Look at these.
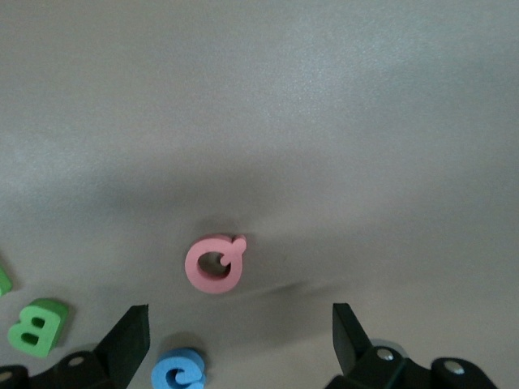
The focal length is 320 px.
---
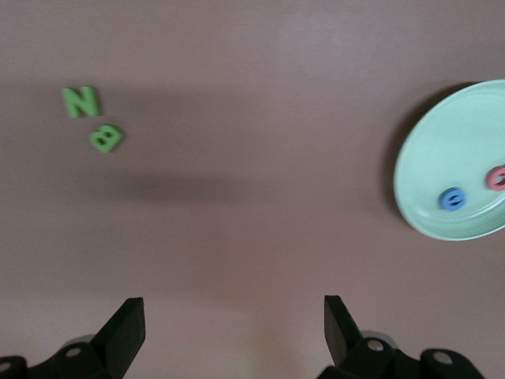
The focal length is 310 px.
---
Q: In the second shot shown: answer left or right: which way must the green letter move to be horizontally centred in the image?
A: Right.
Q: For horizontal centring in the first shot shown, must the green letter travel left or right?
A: Right.
